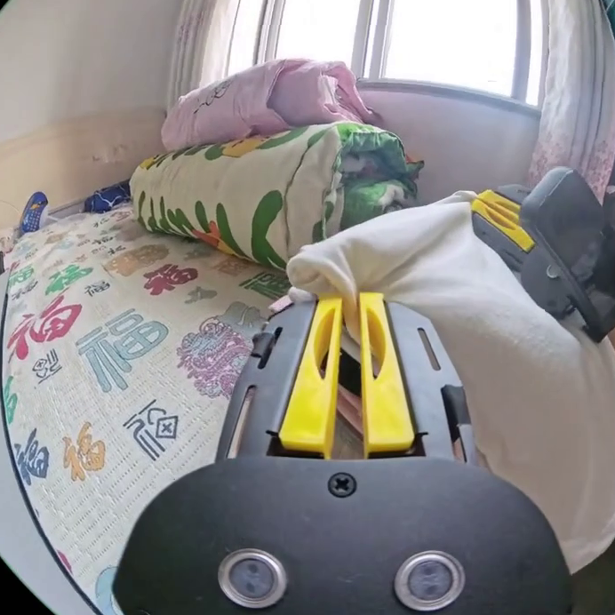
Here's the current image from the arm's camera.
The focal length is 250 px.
What's the distance to the point at (x=158, y=259) from the camera position, in centimetres? Roughly is fine. Say it as you would aloud.
Sixty-five centimetres.
What's the distance to the point at (x=456, y=143) from the camera position, in centimetres? Roughly is fine. Say it as you would aloud.
Sixty-six centimetres.
What's the distance to the point at (x=161, y=358) from the camera position, in centimetres? Roughly is fine. Say it as you would aloud.
Thirty-six centimetres.
What's the distance to the point at (x=417, y=132) from the camera position, in centimetres? Roughly is fine. Say it as you would aloud.
Seventy-two centimetres.
What's the distance to the point at (x=403, y=155) from the camera position, in centimetres? Roughly is fine. Say it as you would aloud.
Sixty-one centimetres.
What's the distance to the point at (x=159, y=276) from the camera position, in centimetres? Roughly is fine. Say it as you would aloud.
Fifty-seven centimetres.
How much is the distance from the point at (x=456, y=143) to the point at (x=161, y=358), in centimetres? Roughly is fine. Say it as you would aloud.
One hundred four centimetres.
